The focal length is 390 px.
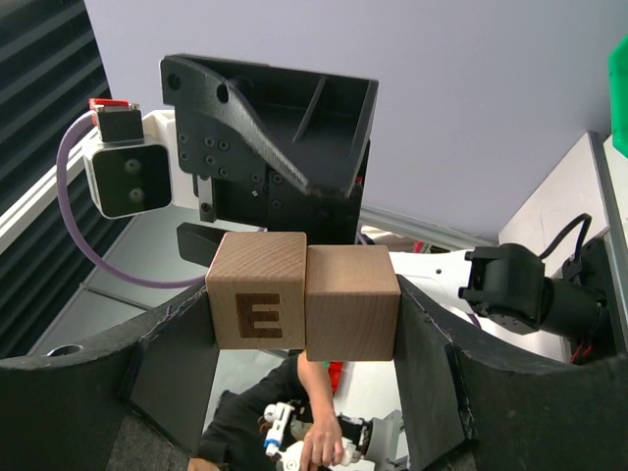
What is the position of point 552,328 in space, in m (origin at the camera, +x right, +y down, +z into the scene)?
(0.262, 0.108, 0.433)

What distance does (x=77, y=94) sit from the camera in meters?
2.671

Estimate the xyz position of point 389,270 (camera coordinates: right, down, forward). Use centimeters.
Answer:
(2.2, 1.2, 12.5)

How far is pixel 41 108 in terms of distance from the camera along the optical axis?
2.378 meters

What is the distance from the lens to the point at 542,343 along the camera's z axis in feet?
1.765

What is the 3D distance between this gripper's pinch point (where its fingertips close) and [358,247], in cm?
2.6

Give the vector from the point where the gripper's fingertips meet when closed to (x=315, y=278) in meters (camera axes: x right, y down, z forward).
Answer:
(0.003, -0.005, -0.030)

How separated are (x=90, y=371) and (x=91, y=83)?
329.3 cm

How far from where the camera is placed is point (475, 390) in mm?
62

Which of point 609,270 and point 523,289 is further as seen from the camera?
point 609,270

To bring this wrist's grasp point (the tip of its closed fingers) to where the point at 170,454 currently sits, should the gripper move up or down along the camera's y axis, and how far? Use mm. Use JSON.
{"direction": "down", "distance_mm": 35}

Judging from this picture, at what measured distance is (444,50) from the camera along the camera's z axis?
55.7cm

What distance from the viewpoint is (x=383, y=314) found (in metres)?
0.118

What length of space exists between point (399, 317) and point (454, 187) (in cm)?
68.0

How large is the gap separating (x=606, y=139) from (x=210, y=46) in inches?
24.92

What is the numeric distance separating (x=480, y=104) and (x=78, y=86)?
2.938 m

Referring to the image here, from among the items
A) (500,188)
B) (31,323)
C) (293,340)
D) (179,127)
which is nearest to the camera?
(293,340)

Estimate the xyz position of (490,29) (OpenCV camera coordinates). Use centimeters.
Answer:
(22.9, -27.7, 52.0)

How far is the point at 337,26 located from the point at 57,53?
2508mm

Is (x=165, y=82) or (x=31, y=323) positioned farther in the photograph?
(x=31, y=323)

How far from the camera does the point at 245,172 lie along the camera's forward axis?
8.07 inches

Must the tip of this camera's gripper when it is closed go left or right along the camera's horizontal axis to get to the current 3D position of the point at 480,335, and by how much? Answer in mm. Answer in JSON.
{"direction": "right", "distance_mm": 41}

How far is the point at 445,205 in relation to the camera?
2.595 ft

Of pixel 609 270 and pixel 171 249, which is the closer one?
pixel 609 270

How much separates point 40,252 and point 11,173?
83.9cm

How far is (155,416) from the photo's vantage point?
0.084m

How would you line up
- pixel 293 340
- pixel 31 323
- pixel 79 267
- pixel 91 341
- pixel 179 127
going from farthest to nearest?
pixel 79 267 → pixel 31 323 → pixel 179 127 → pixel 293 340 → pixel 91 341
